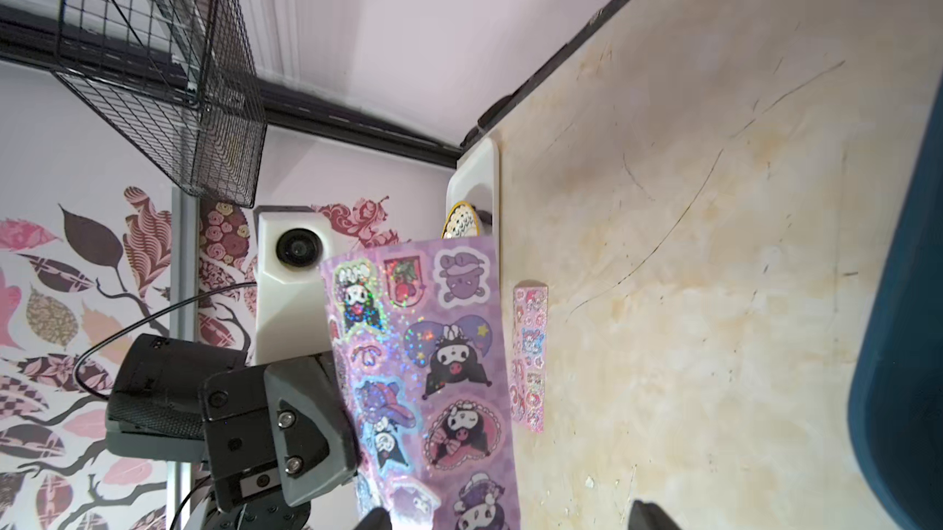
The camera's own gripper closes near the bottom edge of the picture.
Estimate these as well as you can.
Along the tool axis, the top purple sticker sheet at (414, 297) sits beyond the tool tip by 0.048 meters.
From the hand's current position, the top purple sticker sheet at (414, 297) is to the left.
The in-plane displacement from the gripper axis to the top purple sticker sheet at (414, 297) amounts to 0.033 meters left and 0.039 meters up.
